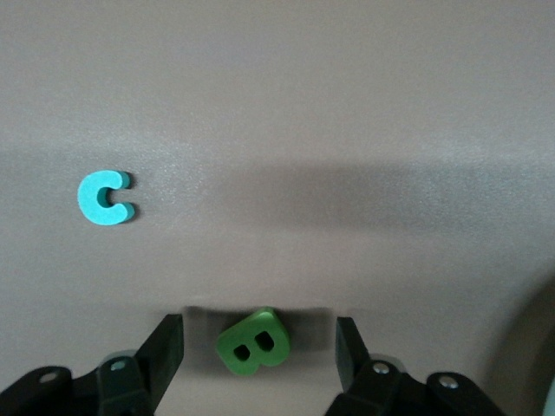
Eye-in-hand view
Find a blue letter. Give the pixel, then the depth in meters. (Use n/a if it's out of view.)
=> 107,198, 0.155 metres
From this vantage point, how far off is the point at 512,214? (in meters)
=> 0.155 metres
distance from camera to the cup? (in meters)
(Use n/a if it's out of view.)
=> n/a
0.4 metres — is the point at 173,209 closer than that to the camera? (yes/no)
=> Yes
